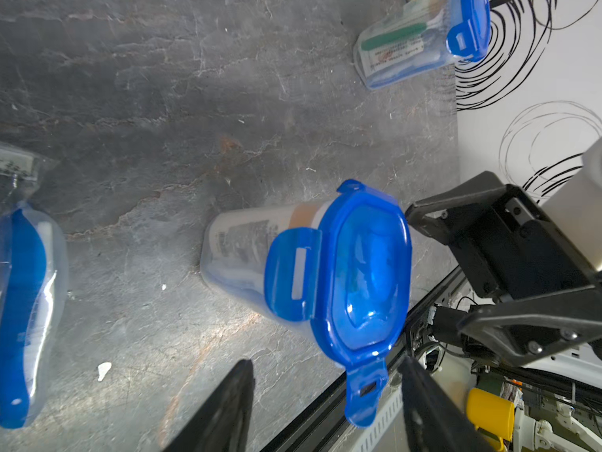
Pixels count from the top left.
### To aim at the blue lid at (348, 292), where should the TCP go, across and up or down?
Right by 0.010 metres / up by 0.006 metres.

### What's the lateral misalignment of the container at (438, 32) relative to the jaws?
Right by 0.122 metres.

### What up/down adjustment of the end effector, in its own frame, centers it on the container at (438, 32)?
Up by 0.126 metres.

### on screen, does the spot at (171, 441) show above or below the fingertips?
Below.

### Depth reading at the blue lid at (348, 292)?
0.119 metres.

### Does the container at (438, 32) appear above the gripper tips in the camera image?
Yes.

